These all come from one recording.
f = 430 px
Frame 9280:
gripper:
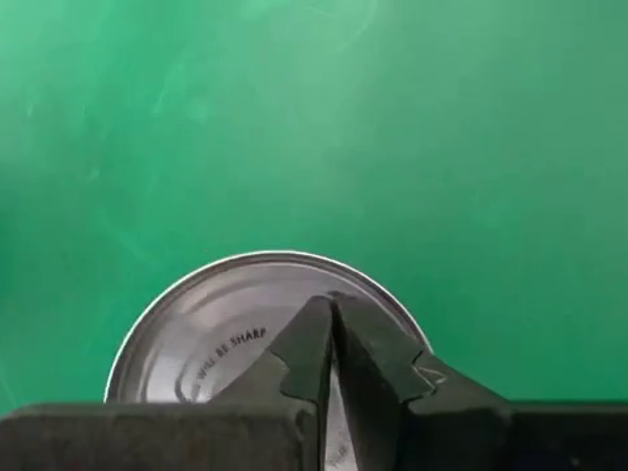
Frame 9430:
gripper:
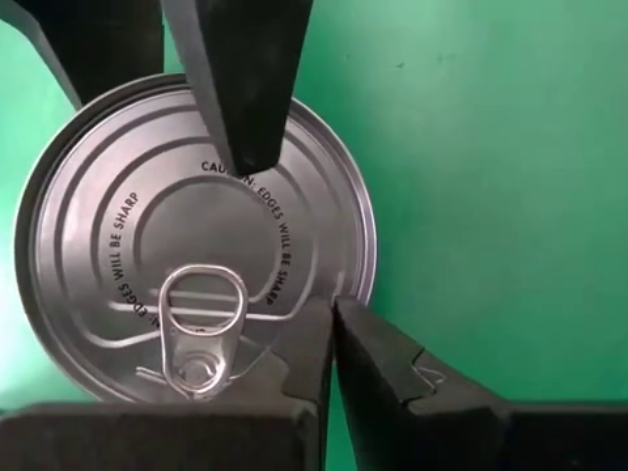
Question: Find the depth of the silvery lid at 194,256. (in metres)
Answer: ~0.101 metres.

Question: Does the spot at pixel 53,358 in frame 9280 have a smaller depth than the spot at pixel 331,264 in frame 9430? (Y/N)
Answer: N.

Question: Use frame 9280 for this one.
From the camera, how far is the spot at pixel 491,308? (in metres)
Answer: ~0.145 metres.

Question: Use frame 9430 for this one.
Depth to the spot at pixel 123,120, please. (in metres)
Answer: ~0.098 metres.

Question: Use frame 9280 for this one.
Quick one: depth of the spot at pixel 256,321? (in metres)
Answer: ~0.135 metres.

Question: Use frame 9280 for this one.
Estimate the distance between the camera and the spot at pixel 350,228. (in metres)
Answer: ~0.142 metres.

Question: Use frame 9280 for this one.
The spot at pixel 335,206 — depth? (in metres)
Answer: ~0.142 metres.

